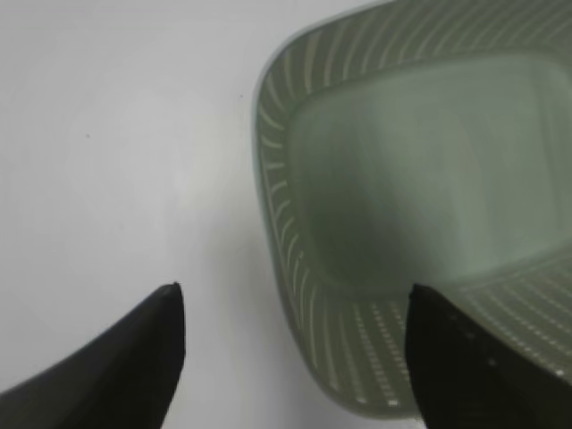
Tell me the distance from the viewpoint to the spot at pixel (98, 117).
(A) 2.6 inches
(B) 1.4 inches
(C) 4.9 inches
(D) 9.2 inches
D

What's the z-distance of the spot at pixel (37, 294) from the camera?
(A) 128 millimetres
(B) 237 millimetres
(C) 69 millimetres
B

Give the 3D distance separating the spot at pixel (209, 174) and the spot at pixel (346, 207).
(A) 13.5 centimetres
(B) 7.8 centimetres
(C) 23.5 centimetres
B

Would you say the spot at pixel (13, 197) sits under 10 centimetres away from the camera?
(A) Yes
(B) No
B

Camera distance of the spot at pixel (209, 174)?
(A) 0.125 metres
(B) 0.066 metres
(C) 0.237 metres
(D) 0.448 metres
C

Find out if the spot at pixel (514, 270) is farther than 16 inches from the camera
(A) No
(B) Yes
A

